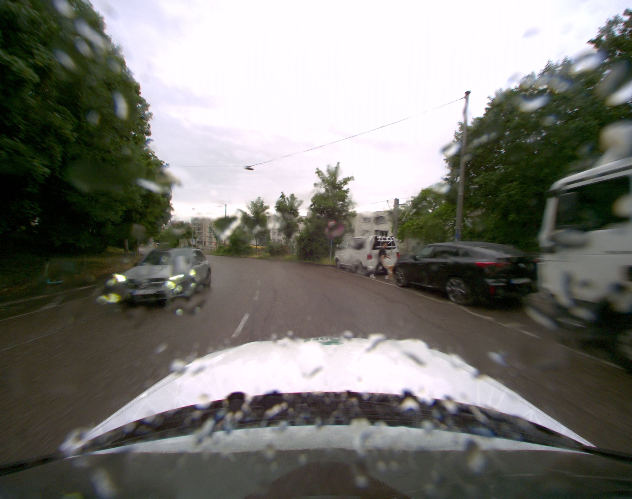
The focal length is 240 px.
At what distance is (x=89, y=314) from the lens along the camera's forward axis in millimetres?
5997

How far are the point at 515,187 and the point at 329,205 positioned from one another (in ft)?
47.8

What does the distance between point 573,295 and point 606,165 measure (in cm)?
168

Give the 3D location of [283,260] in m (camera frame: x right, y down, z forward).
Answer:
(-3.91, 1.28, 24.77)

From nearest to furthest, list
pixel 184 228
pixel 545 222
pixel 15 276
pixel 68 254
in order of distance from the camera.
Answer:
pixel 545 222
pixel 15 276
pixel 68 254
pixel 184 228

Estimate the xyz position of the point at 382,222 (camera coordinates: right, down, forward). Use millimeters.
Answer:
(13094, -5248, 49862)

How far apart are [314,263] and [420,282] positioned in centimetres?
1169

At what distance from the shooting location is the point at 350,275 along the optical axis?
478 inches

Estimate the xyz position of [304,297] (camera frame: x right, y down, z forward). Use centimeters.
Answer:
(-50, 151, 734)

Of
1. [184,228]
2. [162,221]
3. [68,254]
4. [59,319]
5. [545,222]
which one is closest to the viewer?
[545,222]

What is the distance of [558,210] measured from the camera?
3.30 meters

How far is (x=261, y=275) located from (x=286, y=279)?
2.83m

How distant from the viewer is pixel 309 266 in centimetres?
1777

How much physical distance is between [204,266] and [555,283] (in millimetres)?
9845

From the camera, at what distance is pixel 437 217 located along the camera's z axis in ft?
100.0

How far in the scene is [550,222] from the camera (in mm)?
3503

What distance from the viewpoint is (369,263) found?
11370 millimetres

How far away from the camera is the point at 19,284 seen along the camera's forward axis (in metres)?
9.55

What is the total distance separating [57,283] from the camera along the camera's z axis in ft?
34.7

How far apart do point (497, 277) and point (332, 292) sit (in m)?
4.56

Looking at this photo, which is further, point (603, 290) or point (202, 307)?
point (202, 307)

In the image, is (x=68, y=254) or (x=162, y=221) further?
(x=162, y=221)

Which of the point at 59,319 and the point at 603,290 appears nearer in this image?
the point at 603,290
